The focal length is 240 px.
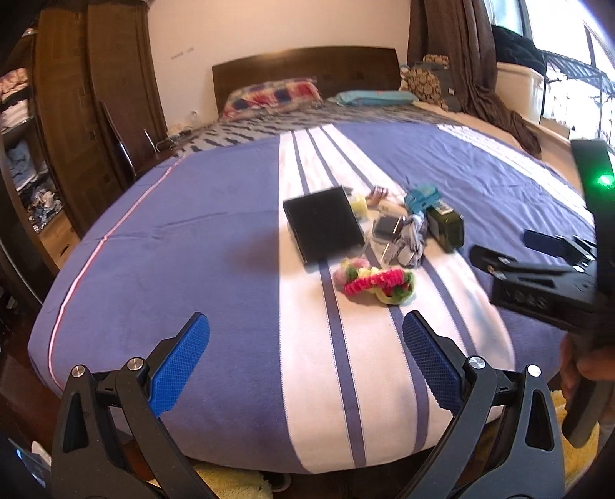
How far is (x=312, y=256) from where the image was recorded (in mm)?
241

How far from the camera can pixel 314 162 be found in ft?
1.658

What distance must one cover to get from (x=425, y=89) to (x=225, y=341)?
1855mm

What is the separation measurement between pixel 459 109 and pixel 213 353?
5.617 feet

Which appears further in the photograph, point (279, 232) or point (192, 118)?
point (192, 118)

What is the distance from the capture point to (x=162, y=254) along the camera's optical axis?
0.306m

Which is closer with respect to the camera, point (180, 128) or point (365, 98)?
point (365, 98)

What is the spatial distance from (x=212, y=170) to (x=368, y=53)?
1.693 metres

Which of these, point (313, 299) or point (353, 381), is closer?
point (353, 381)

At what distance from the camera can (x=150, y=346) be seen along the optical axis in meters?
0.186

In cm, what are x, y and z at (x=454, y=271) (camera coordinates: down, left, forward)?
(2.4, -15.0, 21.0)

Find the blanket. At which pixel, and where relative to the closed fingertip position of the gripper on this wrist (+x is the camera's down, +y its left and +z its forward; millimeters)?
[215, 238], offset (-48, 130, 186)

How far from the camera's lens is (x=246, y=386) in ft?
0.515

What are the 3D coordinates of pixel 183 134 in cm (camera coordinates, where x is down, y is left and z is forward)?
(-90.6, 99.8, 154.6)

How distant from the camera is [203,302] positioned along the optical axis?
0.228m

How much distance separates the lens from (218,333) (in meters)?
0.197

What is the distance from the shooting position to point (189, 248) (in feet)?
1.010

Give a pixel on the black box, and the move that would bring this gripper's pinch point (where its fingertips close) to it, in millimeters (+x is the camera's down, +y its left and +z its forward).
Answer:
[323, 222], offset (-61, -16, 117)

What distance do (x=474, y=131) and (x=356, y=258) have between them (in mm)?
1001
